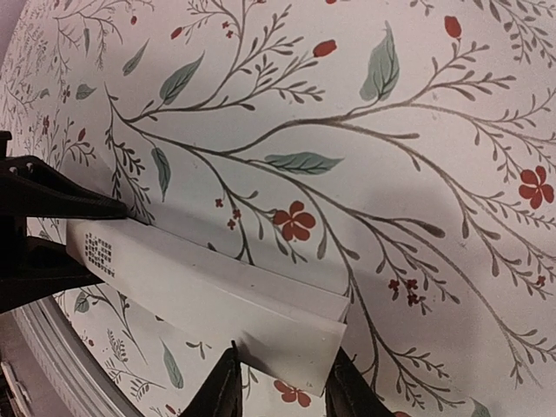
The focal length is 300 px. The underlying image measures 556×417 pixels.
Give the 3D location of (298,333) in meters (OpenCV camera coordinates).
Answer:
(0.005, 0.037, 0.081)

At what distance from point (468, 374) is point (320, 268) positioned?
0.07 m

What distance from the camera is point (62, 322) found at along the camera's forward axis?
211mm

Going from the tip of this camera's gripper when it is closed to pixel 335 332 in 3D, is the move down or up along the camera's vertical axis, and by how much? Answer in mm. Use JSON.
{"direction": "up", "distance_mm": 17}

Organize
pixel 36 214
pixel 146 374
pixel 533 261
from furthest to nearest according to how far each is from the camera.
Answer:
pixel 146 374, pixel 36 214, pixel 533 261

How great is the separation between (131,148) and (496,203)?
0.17 m

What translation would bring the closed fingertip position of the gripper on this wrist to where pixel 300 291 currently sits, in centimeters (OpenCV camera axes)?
(0.5, -2.4, 0.2)

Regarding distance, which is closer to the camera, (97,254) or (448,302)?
(448,302)

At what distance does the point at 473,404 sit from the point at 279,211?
4.36 inches

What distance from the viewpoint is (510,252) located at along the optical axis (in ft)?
0.25

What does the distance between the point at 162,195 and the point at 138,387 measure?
136 millimetres

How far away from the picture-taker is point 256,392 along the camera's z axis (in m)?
0.12

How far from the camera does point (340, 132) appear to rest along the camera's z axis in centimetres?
10.0

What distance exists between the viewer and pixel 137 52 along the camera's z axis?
0.472ft

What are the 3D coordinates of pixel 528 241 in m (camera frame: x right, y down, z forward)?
(0.083, 0.012, 0.074)

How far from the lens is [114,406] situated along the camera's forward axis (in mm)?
179

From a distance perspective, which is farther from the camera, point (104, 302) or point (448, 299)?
point (104, 302)

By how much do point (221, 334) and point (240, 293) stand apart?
1.8 cm

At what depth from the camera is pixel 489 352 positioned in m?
0.08

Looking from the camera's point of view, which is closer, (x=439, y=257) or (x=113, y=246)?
(x=439, y=257)

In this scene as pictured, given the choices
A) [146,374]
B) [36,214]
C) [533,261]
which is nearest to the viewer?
[533,261]

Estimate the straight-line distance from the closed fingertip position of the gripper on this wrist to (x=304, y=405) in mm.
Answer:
40

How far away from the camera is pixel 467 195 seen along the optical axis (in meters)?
0.08

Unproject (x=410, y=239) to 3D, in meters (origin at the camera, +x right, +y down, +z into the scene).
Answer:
(0.043, 0.011, 0.092)

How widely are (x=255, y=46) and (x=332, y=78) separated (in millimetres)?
38

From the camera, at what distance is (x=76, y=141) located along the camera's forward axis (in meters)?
0.17

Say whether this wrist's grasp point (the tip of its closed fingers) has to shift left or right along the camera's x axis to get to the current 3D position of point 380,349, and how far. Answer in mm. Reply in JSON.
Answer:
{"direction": "right", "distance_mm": 36}
